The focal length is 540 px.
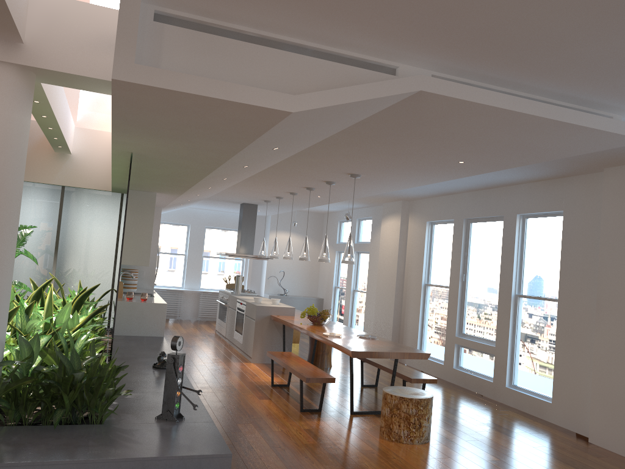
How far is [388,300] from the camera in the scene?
9.32 meters

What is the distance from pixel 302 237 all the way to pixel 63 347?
8.96m

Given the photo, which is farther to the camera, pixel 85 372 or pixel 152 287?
pixel 152 287

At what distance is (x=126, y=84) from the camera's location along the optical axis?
8.34 feet

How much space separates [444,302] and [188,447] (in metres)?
5.65

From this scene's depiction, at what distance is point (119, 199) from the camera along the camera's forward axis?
7663 millimetres

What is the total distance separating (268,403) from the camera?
5.71 meters

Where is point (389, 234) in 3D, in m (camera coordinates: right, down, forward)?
(1.36, 0.01, 9.51)

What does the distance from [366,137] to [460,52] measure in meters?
1.38

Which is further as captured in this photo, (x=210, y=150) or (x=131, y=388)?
(x=131, y=388)

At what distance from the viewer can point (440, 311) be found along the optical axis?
818 centimetres

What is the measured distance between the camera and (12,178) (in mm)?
3376

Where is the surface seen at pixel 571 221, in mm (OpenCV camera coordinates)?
(2834, -144, 5921)

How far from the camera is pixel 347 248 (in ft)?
19.4

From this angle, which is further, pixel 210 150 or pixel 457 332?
pixel 457 332

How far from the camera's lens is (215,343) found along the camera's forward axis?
930 centimetres

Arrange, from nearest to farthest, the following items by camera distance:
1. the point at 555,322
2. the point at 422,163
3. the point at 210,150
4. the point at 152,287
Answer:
the point at 210,150 < the point at 422,163 < the point at 555,322 < the point at 152,287

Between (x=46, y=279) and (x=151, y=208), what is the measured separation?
1686 millimetres

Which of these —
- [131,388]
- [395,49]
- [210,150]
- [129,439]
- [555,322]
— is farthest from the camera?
[555,322]

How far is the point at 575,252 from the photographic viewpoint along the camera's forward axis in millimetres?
5824

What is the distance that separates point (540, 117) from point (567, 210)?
3019 mm

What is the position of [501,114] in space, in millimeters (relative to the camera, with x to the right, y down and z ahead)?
(1172, -744, 3359)

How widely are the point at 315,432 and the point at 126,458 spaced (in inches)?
88.8
